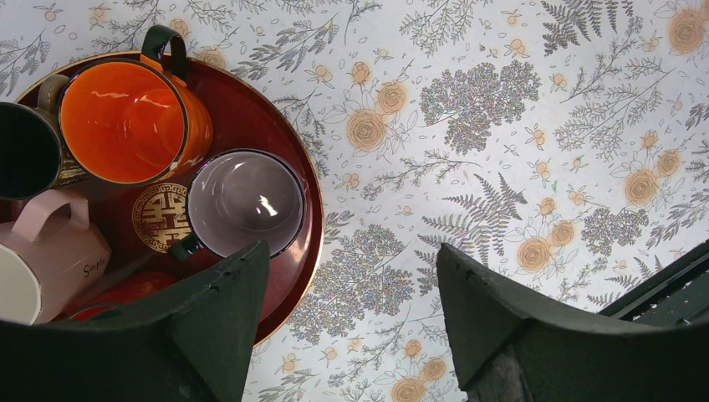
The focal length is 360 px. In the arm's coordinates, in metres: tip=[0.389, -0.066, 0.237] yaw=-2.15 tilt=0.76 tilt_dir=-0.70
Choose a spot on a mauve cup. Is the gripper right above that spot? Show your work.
Mauve cup: at (243, 202)
Going straight down, the gripper lands at: (328, 197)
Error right in the picture ≈ -0.082 m
Error up in the picture ≈ -0.002 m
Picture right, in the arm's axes = (cos(yaw), sin(yaw)) = (cos(-2.15), sin(-2.15)) = (-0.547, -0.837)
Picture up, in the arm's axes = (-sin(yaw), cos(yaw)) = (0.837, -0.547)
Move = error right × picture right + error up × picture up = -0.082 × (-0.547, -0.837) + (-0.002) × (0.837, -0.547) = (0.043, 0.070) m
New position = tip + move = (0.389, -0.066) + (0.043, 0.070) = (0.432, 0.004) m
Length of the move = √(0.043² + 0.070²) = 0.082 m
Lined up (within 0.02 m)? 0.082 ≥ 0.02, so no
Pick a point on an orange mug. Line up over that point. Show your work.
Orange mug: at (126, 117)
Going straight down, the gripper lands at: (328, 197)
Error right in the picture ≈ -0.182 m
Error up in the picture ≈ 0.075 m
Picture right, in the arm's axes = (cos(yaw), sin(yaw)) = (cos(-2.15), sin(-2.15)) = (-0.547, -0.837)
Picture up, in the arm's axes = (-sin(yaw), cos(yaw)) = (0.837, -0.547)
Move = error right × picture right + error up × picture up = -0.182 × (-0.547, -0.837) + 0.075 × (0.837, -0.547) = (0.162, 0.111) m
New position = tip + move = (0.389, -0.066) + (0.162, 0.111) = (0.551, 0.045) m
Length of the move = √(0.162² + 0.111²) = 0.196 m
Lined up already (within 0.02 m)? 0.196 ≥ 0.02, so no
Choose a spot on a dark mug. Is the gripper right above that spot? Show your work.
Dark mug: at (26, 151)
Going straight down, the gripper lands at: (328, 197)
Error right in the picture ≈ -0.222 m
Error up in the picture ≈ 0.043 m
Picture right, in the arm's axes = (cos(yaw), sin(yaw)) = (cos(-2.15), sin(-2.15)) = (-0.547, -0.837)
Picture up, in the arm's axes = (-sin(yaw), cos(yaw)) = (0.837, -0.547)
Move = error right × picture right + error up × picture up = -0.222 × (-0.547, -0.837) + 0.043 × (0.837, -0.547) = (0.157, 0.162) m
New position = tip + move = (0.389, -0.066) + (0.157, 0.162) = (0.546, 0.096) m
Length of the move = √(0.157² + 0.162²) = 0.226 m
Lined up (within 0.02 m)? 0.226 ≥ 0.02, so no
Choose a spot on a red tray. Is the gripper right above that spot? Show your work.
Red tray: at (310, 252)
Going straight down, the gripper lands at: (328, 197)
Error right in the picture ≈ -0.018 m
Error up in the picture ≈ -0.055 m
Picture right, in the arm's axes = (cos(yaw), sin(yaw)) = (cos(-2.15), sin(-2.15)) = (-0.547, -0.837)
Picture up, in the arm's axes = (-sin(yaw), cos(yaw)) = (0.837, -0.547)
Move = error right × picture right + error up × picture up = -0.018 × (-0.547, -0.837) + (-0.055) × (0.837, -0.547) = (-0.036, 0.045) m
New position = tip + move = (0.389, -0.066) + (-0.036, 0.045) = (0.353, -0.021) m
Length of the move = √((-0.036)² + 0.045²) = 0.058 m
Lined up (within 0.02 m)? 0.058 ≥ 0.02, so no
